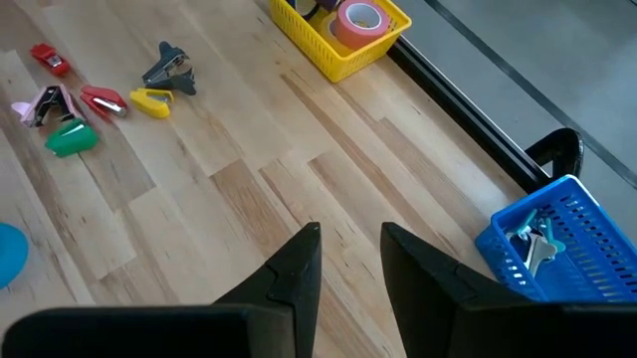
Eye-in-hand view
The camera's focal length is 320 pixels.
Hauling the pink roll at pixel (x=361, y=24) over to the blue roll at pixel (x=14, y=244), which side of the pink roll at pixel (x=361, y=24) is the leading side, right or left?
left

Which side, left or right, should the arm veer to avoid clipping the red stapler at pixel (x=45, y=54)?
right

To keep the blue roll at pixel (x=14, y=244) from colliding with the pink roll at pixel (x=361, y=24), which sideways direction in the image should it not be moved, right or left?
right

If you faced the camera, which of your ears, right or left, would be farther from the red stapler at pixel (x=45, y=54)?
left

